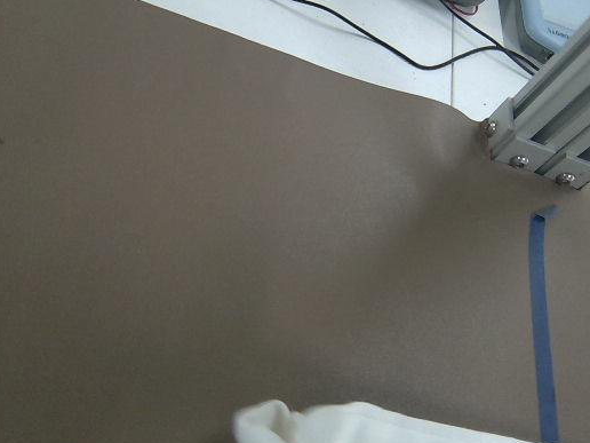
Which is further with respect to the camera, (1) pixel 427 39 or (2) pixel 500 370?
(1) pixel 427 39

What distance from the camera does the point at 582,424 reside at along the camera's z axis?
0.253 meters

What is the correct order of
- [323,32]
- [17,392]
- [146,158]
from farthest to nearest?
[323,32] > [146,158] > [17,392]

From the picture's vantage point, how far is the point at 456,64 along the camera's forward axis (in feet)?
1.753

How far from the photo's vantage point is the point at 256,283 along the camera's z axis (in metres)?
0.240

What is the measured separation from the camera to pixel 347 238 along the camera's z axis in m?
0.266

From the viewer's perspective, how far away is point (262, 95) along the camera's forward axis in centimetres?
29.7

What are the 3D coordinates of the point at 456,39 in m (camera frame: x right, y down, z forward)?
(0.169, -0.190, 0.554)

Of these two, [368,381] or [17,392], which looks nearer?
[17,392]

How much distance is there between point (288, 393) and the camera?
0.719ft

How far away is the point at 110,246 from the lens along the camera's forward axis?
22.8 centimetres

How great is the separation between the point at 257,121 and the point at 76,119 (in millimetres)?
91

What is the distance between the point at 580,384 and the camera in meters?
0.264

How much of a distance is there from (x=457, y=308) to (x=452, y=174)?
0.084 m

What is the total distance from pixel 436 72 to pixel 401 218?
0.946 feet

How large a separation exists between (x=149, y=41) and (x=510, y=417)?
264mm

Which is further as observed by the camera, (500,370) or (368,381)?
(500,370)

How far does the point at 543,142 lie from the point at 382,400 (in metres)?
0.178

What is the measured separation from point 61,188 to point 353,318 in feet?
0.470

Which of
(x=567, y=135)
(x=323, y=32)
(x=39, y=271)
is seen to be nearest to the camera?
(x=39, y=271)

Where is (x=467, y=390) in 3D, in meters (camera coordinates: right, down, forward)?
(0.079, 0.078, 0.244)

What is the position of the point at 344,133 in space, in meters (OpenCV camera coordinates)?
(0.028, -0.050, 0.301)

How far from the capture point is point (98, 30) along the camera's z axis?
0.938ft
